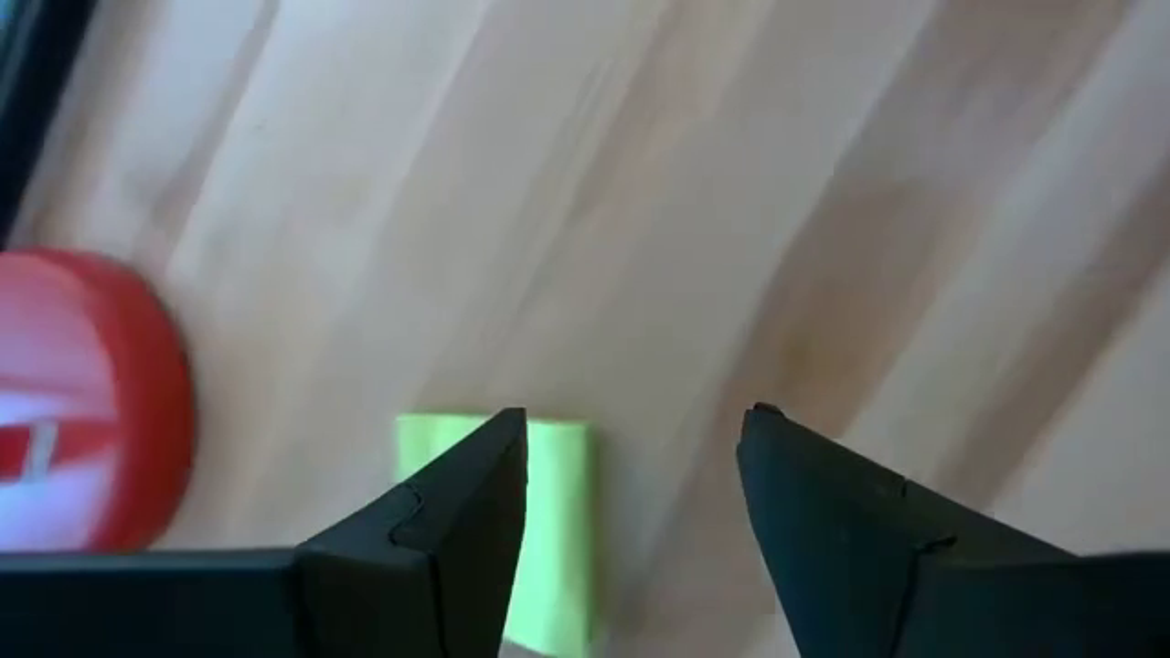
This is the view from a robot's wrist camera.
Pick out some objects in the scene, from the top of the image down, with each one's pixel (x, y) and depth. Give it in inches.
red round container: [97, 406]; 8.8 in
yellow-green sticky note: [551, 605]; 7.4 in

